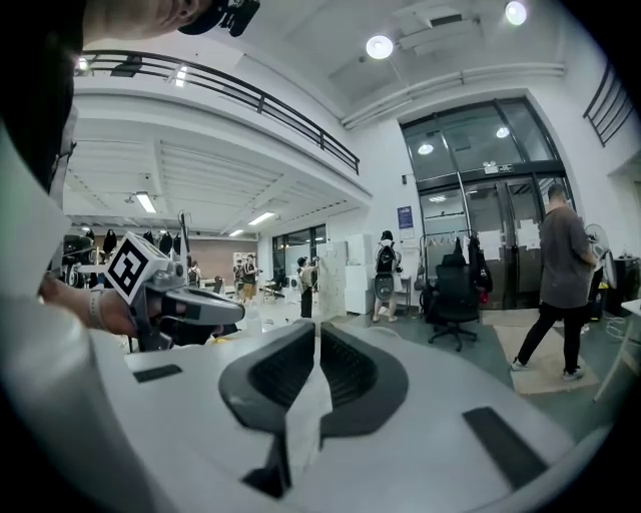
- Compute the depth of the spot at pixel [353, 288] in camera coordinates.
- Roughly 3170 millimeters.
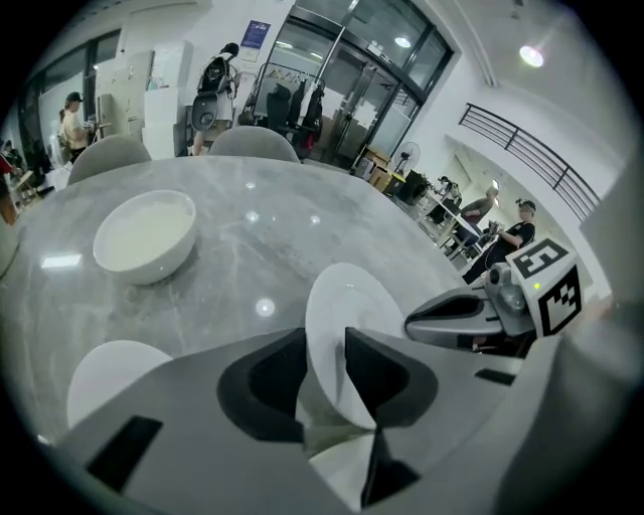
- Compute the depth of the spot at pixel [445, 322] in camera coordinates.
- Roughly 130 millimeters.
